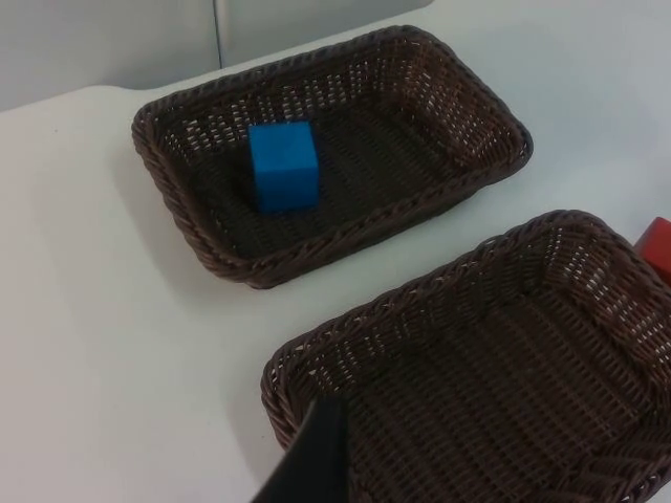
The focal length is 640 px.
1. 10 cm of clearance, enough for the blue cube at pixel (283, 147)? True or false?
True.
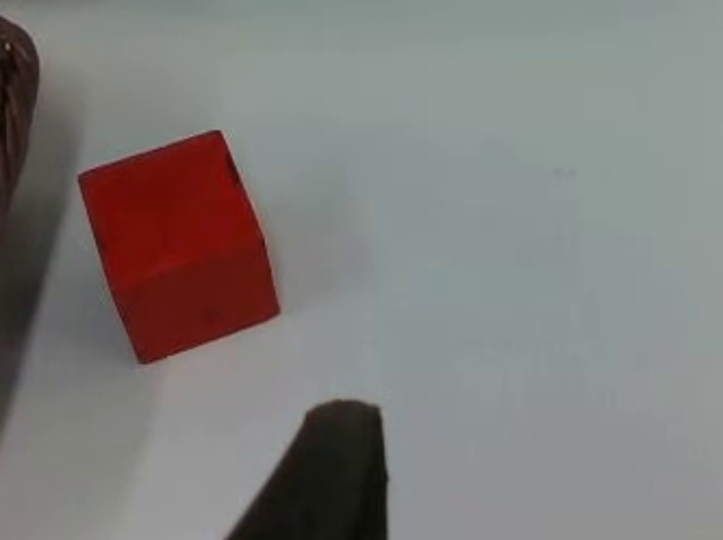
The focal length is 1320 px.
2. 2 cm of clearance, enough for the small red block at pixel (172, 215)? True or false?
False.
